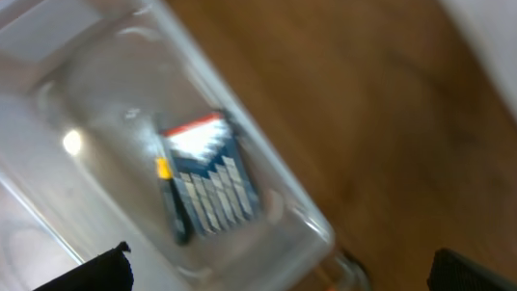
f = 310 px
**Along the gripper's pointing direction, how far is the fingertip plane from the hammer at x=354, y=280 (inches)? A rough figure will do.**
9 in

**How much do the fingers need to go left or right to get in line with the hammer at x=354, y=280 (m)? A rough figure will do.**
0.10 m right

